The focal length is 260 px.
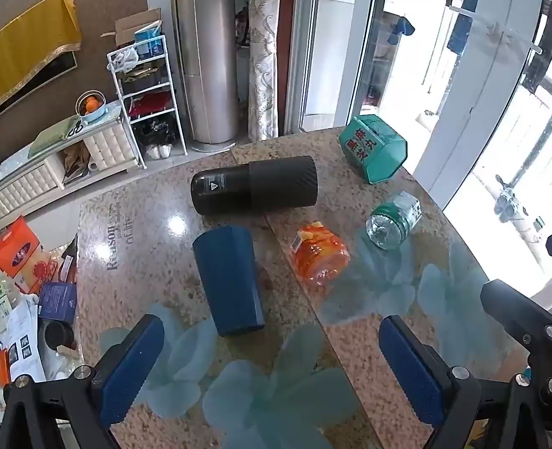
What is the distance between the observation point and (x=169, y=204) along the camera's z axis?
404 mm

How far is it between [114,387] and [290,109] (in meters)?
1.770

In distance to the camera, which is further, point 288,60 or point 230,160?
point 288,60

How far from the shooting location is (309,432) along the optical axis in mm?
217

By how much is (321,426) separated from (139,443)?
220 mm

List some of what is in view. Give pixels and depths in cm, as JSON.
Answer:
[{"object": "granite-look table", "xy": [365, 342], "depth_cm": 28.4}]

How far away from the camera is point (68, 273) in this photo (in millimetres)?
599

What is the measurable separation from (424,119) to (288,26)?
167.4cm

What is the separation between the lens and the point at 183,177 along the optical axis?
1.447ft

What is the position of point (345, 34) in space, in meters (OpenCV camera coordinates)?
(0.432, -1.213, 1.266)

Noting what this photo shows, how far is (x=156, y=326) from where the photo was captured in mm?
97

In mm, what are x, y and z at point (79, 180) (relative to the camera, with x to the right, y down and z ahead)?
(-1312, -319, 1348)

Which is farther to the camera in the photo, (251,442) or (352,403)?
(352,403)

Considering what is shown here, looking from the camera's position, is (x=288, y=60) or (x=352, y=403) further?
(x=288, y=60)

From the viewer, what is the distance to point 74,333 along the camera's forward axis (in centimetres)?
51.0

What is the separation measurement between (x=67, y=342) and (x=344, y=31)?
6.514 ft

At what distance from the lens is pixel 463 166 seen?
1.999 ft

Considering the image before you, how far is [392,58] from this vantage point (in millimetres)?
1444
